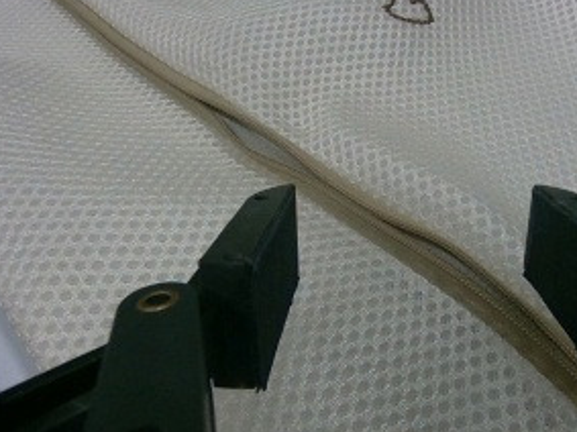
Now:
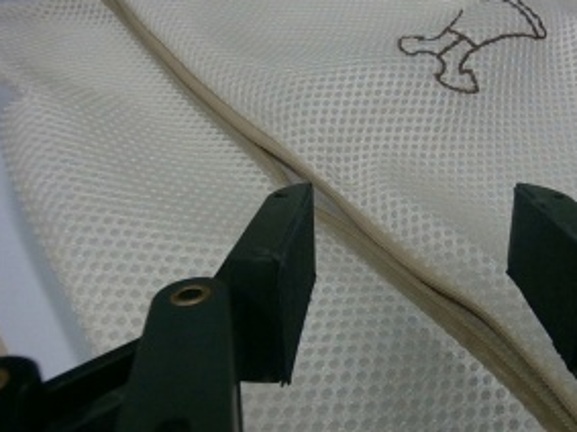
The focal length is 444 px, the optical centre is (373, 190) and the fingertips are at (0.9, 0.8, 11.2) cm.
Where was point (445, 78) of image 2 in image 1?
[395, 9]
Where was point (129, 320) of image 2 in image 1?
[57, 295]
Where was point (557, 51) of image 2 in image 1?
out of view
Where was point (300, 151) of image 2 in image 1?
[244, 101]
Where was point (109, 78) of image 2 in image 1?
[26, 45]
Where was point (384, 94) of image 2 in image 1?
[330, 32]
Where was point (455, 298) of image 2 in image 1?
[432, 240]
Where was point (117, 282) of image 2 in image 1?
[40, 255]
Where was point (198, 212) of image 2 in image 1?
[133, 174]
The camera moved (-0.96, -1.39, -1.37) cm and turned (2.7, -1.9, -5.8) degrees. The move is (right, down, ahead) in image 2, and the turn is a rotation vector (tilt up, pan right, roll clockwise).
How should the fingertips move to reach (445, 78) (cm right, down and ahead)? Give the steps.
Same point in image 1: (395, 9)
Lens distortion: small
Without the rotation = (395, 9) rotated by (-2.7, 1.9, 5.8) degrees = (426, 36)
Shift in y = 36 - 78 = -42 px
Pixels from centre = 36 - 190 = -154 px
Depth = (focal length * move down - pixels from centre * move ahead) / shift = (444 * (-1.39) - (-154) * (-1.37)) / (-42) = (-617.16 - 210.98) / (-42) = -828.14 / (-42) = 19.7 cm
Right of the camera = (x - centre x) * depth / focal length = (445 - 373) * 19.7 / 444 = 3.2 cm
Down from the camera = (y - centre y) * depth / focal length = (78 - 190) * 19.7 / 444 = -5.0 cm
From the fingertips = (right, down, depth) - fingertips = (3.2, -5.0, 19.7) - (0.9, 0.8, 11.2) = (2.3, -5.8, 8.5) cm
Between the fingers? no
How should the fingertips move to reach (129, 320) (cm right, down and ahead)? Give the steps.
Same point in image 1: (57, 295)
Lens distortion: small
Without the rotation = (57, 295) rotated by (-2.7, 1.9, 5.8) degrees = (66, 283)
Shift in x = 66 - 129 = -63 px
Pixels from centre = 66 - 373 = -307 px
Depth = (focal length * move right - pixels from centre * move ahead) / shift = (444 * (-0.96) - (-307) * (-1.37)) / (-63) = (-426.24 - 420.59) / (-63) = -846.83 / (-63) = 13.4 cm
Right of the camera = (x - centre x) * depth / focal length = (129 - 373) * 13.4 / 444 = -7.4 cm
Down from the camera = (y - centre y) * depth / focal length = (320 - 190) * 13.4 / 444 = 3.9 cm
From the fingertips = (right, down, depth) - fingertips = (-7.4, 3.9, 13.4) - (0.9, 0.8, 11.2) = (-8.3, 3.1, 2.2) cm
Between the fingers? no
